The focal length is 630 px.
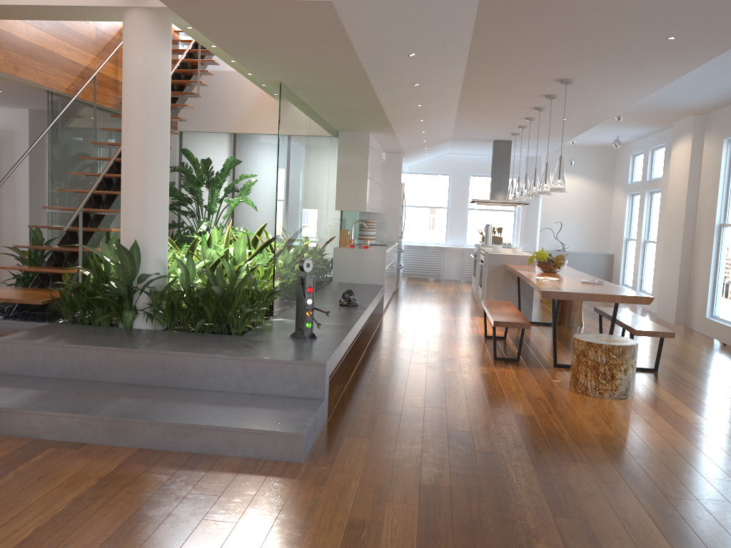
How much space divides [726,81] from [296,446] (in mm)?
5609

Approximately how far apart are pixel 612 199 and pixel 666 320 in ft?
13.2

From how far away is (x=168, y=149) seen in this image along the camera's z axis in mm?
4554

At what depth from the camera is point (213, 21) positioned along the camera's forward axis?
3.47 metres

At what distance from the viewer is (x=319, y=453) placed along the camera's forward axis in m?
3.30

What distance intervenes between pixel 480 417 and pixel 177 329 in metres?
2.28

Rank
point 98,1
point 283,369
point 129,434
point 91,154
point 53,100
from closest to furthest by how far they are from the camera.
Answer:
point 129,434, point 283,369, point 98,1, point 53,100, point 91,154

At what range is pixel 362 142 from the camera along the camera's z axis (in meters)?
7.88

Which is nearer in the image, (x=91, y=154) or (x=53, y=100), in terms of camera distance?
(x=53, y=100)

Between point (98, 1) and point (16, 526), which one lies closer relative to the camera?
point (16, 526)

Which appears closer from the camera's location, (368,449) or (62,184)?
(368,449)

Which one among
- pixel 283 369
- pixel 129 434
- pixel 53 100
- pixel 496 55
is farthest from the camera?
pixel 53 100

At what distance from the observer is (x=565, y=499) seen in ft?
9.48

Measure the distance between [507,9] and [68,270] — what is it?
12.5ft

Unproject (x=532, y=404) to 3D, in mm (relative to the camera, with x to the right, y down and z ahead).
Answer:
(1159, 902, 4382)

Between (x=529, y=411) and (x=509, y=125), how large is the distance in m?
5.26

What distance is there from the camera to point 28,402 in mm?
3421

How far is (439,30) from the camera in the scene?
4.05 meters

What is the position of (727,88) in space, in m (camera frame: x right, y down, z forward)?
(3.70, -1.90, 6.48)

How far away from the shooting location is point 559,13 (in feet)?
12.7

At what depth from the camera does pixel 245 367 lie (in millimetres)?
3780

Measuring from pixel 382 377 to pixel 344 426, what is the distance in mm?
1208

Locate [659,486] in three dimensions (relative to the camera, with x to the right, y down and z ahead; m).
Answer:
(1.43, 1.04, 3.08)
